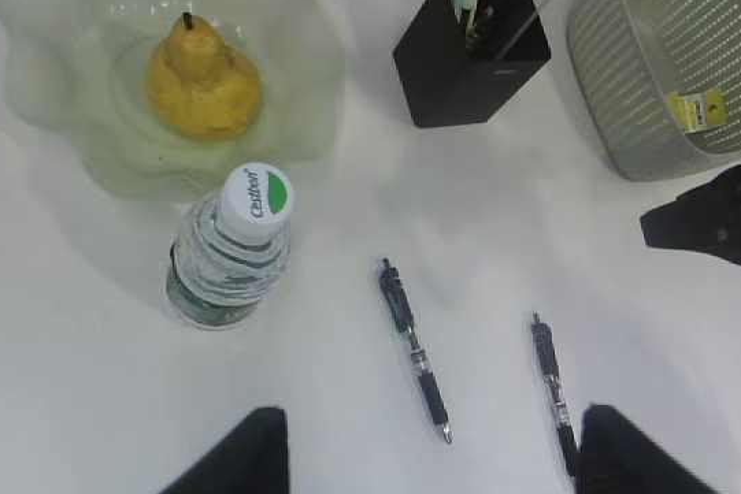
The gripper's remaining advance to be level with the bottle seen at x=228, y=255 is 8.4 in.
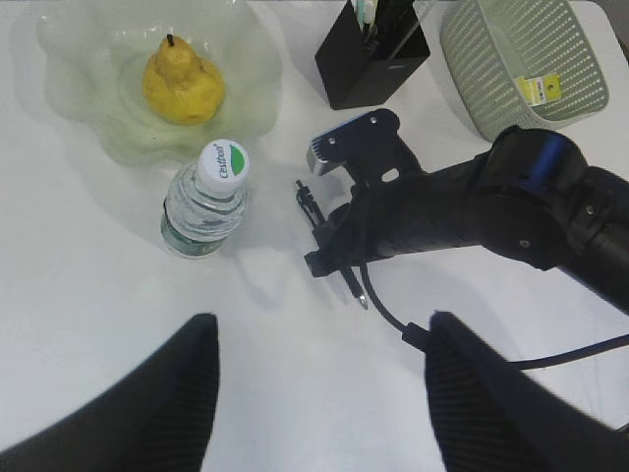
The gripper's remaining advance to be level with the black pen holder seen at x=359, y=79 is 16.8 in.
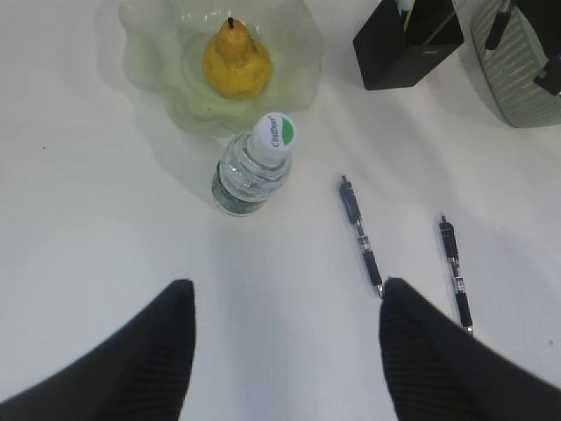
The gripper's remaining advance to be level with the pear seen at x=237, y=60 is 14.3 in.
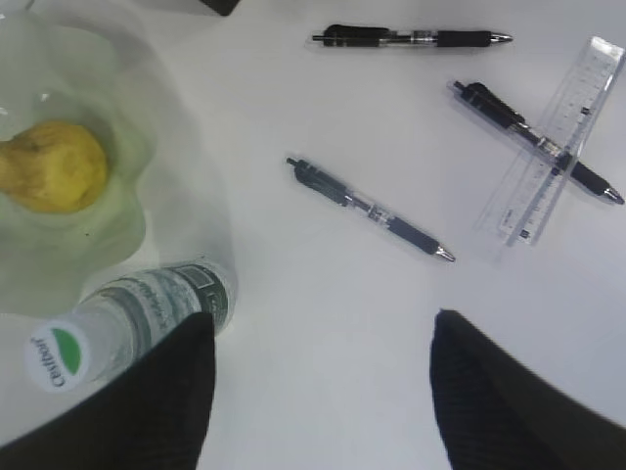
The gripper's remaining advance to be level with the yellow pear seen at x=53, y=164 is 8.7 in.
